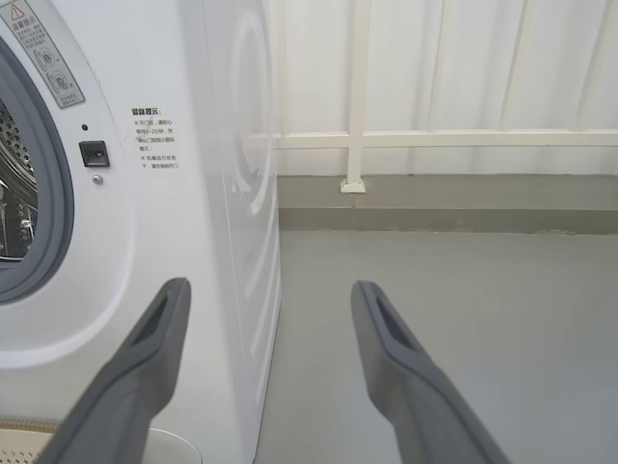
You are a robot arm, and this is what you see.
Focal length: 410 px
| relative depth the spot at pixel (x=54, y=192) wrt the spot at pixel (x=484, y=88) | -73.9 cm. |
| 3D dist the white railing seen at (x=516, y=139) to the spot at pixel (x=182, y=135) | 104.8 cm. |
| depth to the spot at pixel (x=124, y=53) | 26.1 cm. |
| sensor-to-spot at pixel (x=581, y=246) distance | 105.2 cm. |
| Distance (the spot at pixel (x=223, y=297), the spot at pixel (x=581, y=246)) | 100.2 cm. |
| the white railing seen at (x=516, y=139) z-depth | 111.1 cm. |
